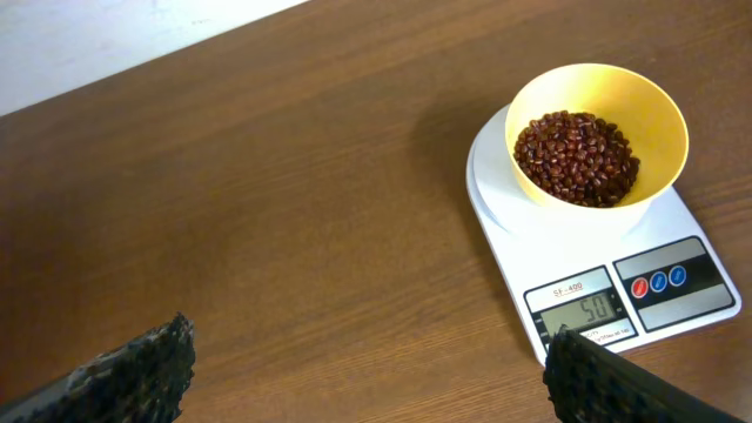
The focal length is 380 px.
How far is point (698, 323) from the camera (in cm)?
27.8
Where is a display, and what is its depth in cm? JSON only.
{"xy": [582, 308], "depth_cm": 29.1}
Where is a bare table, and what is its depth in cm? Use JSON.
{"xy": [295, 176], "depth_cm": 39.9}
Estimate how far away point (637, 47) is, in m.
0.384
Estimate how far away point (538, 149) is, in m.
0.309
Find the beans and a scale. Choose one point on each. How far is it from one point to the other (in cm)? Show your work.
Beans: at (576, 159), depth: about 29.9 cm
Scale: at (693, 295), depth: about 28.2 cm
Gap in the image plane: about 13.2 cm
Depth gap = 29.9 - 28.2 = 1.7 cm
Distance = sqrt(gap in the image plane^2 + depth gap^2) = sqrt(13.2^2 + 1.7^2) = 13.3 cm
